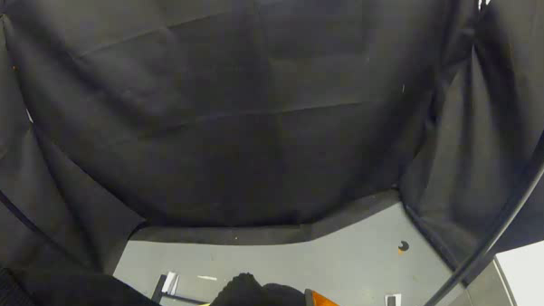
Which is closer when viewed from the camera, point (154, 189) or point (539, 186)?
point (539, 186)

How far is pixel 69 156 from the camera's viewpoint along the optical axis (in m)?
0.844

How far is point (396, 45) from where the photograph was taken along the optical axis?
0.789m

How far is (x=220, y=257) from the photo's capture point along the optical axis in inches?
40.20

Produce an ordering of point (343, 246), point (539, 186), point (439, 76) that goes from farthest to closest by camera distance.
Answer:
point (343, 246) > point (439, 76) > point (539, 186)

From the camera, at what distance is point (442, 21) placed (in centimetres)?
73.5

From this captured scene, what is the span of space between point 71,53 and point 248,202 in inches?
34.26

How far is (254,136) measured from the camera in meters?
0.919

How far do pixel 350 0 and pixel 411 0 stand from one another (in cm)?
19.8

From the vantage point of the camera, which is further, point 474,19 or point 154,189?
point 154,189

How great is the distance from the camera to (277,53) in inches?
30.95

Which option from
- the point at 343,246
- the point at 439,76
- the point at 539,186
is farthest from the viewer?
the point at 343,246

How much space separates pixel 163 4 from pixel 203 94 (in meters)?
0.338

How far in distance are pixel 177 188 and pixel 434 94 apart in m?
1.024

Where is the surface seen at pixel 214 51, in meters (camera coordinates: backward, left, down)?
(-0.771, 0.169, -0.329)

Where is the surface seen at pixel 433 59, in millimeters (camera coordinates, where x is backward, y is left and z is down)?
(-828, -534, -373)

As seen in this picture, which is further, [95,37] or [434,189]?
[434,189]

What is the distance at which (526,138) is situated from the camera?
0.589 m

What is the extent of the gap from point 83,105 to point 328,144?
829 millimetres

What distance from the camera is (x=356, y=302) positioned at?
0.811 m

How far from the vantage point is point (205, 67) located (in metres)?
0.794

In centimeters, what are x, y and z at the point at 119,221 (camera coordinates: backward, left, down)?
(-101.5, 61.8, 29.4)

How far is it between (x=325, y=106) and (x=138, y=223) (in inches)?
36.31
